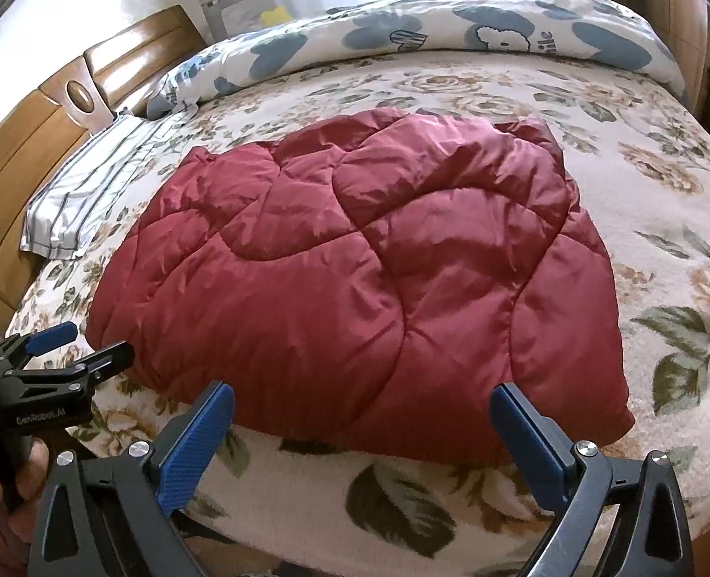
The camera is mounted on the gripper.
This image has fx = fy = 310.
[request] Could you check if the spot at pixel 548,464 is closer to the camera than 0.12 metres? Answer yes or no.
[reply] Yes.
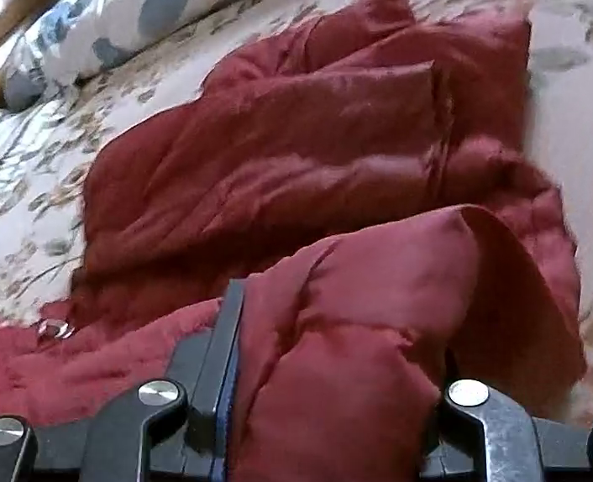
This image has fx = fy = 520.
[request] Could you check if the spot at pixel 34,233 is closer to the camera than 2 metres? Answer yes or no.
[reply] Yes.
